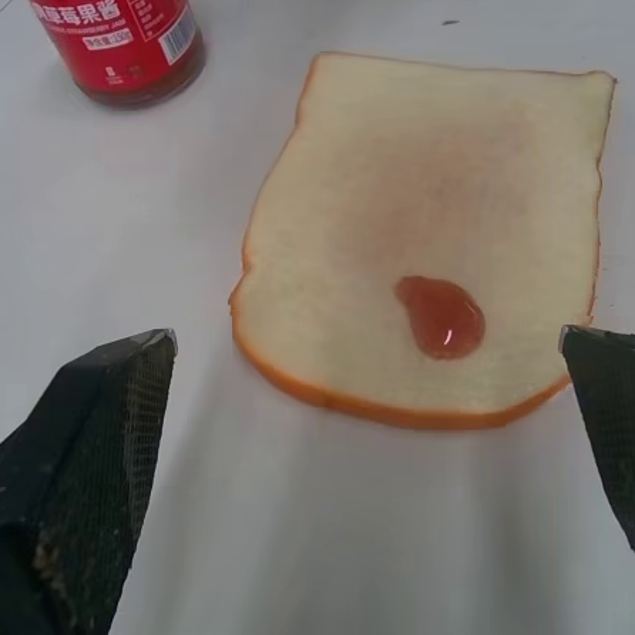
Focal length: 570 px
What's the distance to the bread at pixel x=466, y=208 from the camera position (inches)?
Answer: It's 6.7 in away.
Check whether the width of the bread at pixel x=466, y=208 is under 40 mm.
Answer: no
